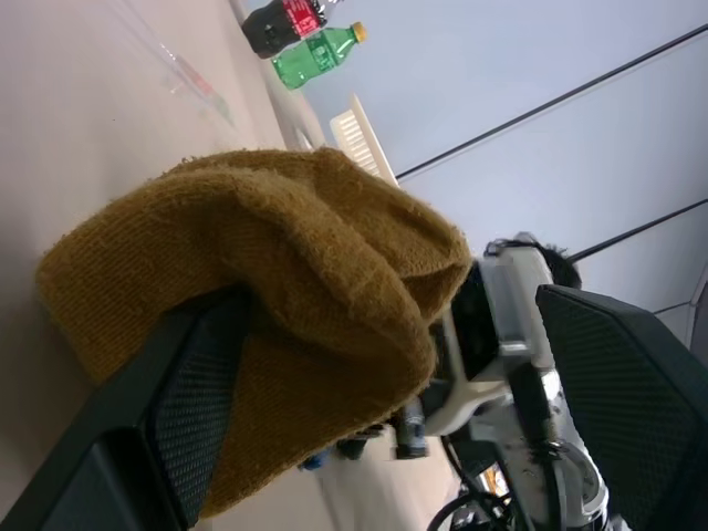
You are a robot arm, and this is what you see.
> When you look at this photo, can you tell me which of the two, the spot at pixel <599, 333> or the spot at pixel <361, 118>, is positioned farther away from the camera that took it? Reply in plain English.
When the spot at pixel <599, 333> and the spot at pixel <361, 118> are compared by camera distance, the farther is the spot at pixel <361, 118>.
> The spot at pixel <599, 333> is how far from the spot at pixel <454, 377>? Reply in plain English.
The segment joining the spot at pixel <454, 377> and the spot at pixel <599, 333> has a length of 11.4 cm.
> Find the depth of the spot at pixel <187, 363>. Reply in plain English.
The z-distance from the camera to the spot at pixel <187, 363> is 6.7 cm.
